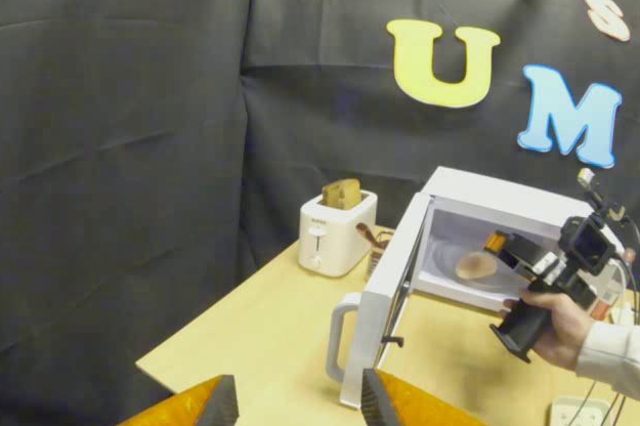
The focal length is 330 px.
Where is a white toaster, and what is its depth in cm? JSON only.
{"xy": [336, 232], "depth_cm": 74.7}
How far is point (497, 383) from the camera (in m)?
0.471
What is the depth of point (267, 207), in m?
1.239
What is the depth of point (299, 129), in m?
1.067
